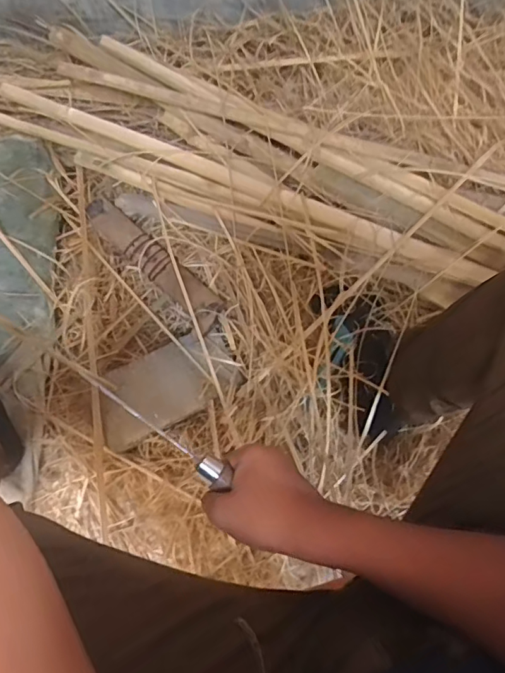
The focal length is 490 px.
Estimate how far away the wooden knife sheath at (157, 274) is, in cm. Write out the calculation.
Edge pixels: (92, 203), (215, 319)
Physical span ≈ 26.3 cm
Span in pixels = √((215 − 92)² + (319 − 203)²) = 169 px
Depth = focal length × physical span ÷ span in pixels = 490 × 26.3 ÷ 169 = 76.3 cm
